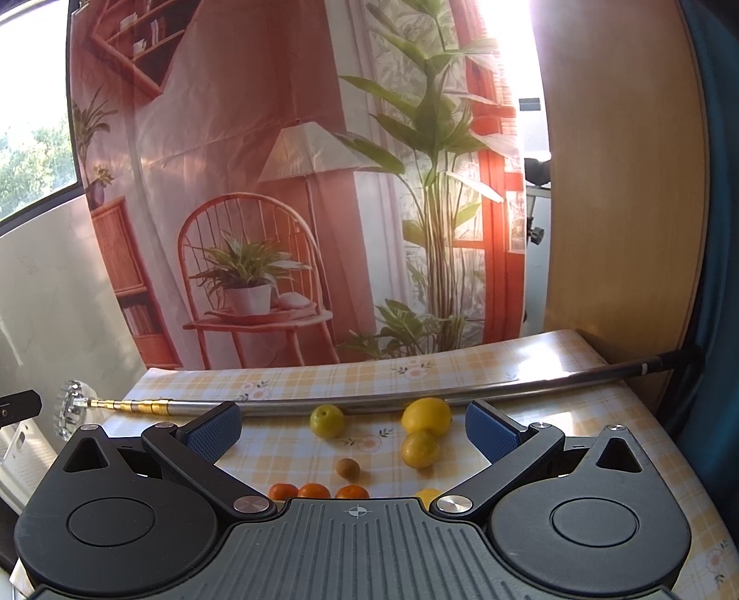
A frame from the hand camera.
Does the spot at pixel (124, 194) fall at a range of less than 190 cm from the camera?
Yes.
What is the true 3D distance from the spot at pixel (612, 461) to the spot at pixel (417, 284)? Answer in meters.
The distance is about 0.772 m.
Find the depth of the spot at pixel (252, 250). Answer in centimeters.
That's 83.3 cm.
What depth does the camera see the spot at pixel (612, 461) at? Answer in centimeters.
It's roughly 6.9 cm from the lens.
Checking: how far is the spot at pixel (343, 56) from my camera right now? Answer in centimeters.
Around 58.4 cm.
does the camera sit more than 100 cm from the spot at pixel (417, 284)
No.
